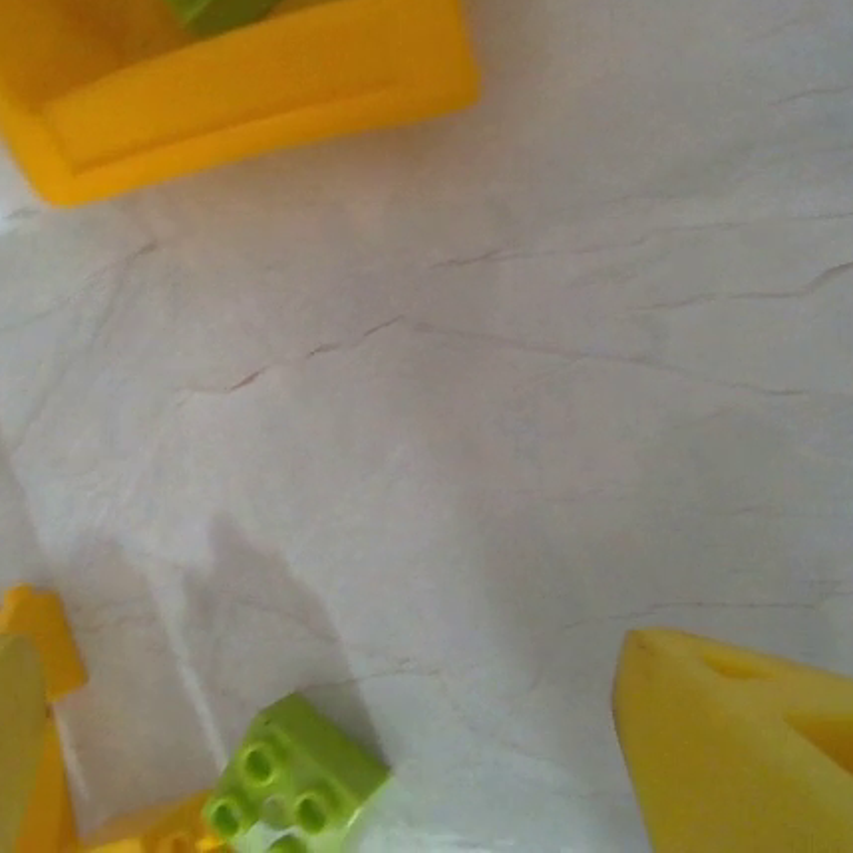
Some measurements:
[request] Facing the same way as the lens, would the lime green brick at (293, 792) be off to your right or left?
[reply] Left.
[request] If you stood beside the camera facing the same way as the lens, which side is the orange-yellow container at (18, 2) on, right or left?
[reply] Left.
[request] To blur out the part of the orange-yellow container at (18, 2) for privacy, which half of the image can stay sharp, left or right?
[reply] Right.
